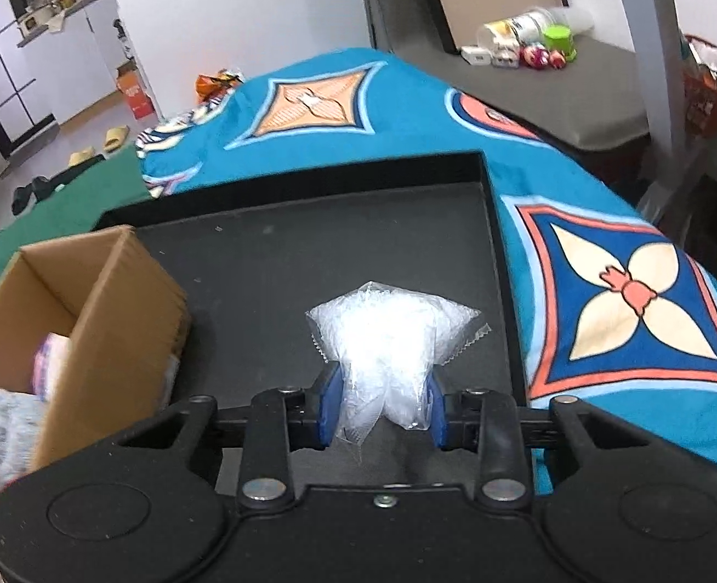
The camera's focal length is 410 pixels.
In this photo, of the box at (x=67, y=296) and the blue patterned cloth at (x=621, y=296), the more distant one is the box.
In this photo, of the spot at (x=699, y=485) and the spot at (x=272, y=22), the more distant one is the spot at (x=272, y=22).
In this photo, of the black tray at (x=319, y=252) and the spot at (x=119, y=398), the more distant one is the black tray at (x=319, y=252).
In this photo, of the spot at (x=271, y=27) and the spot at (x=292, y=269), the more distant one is the spot at (x=271, y=27).
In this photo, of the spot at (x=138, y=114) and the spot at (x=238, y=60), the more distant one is the spot at (x=138, y=114).
